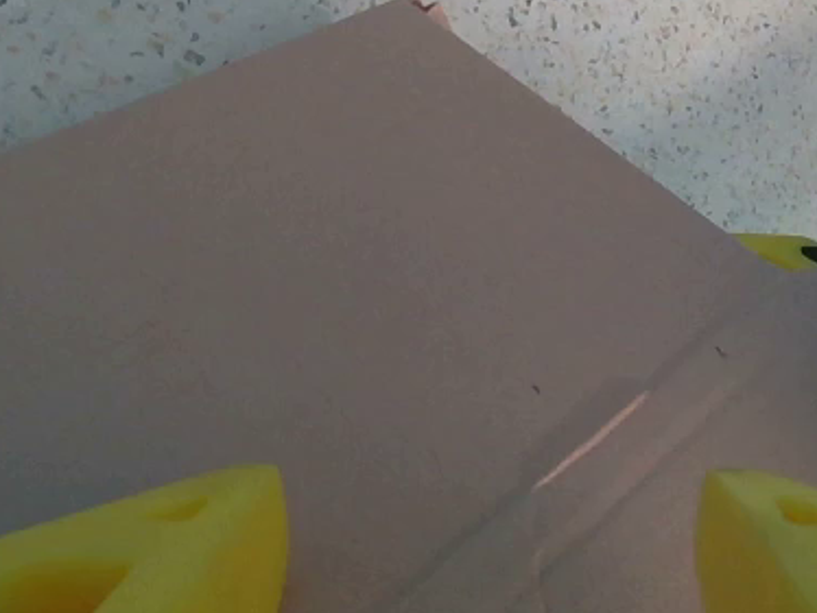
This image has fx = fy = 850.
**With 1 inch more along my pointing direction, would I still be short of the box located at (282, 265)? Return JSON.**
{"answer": true}

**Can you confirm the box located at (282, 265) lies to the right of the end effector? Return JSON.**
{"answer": false}

